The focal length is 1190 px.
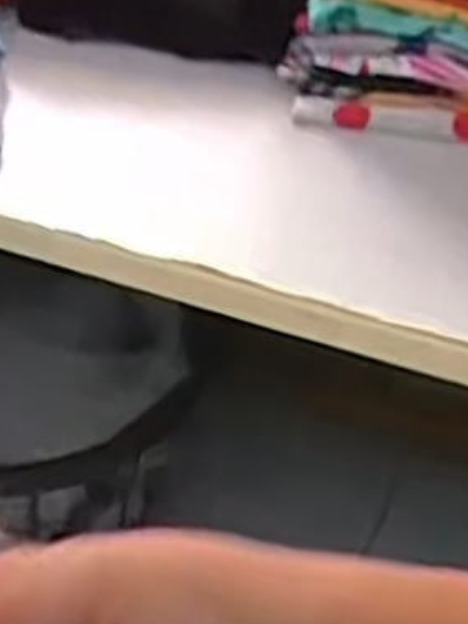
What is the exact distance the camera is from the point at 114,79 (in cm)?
67.8

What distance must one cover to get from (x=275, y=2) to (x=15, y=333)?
41.7 cm

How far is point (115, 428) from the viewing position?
3.278 feet

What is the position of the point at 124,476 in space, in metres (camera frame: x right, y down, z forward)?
(-0.098, 0.146, 1.048)

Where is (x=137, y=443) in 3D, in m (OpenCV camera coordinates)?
(-0.083, 0.113, 1.017)

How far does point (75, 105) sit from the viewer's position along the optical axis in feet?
2.18

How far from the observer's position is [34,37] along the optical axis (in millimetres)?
705

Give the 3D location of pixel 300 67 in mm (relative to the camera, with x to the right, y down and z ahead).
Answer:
(35, -132, 648)

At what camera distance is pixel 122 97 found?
2.183ft

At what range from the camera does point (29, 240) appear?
1.817ft

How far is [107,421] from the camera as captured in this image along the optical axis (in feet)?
3.27

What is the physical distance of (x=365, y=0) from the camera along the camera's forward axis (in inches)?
24.75

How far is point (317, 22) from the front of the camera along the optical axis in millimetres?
653
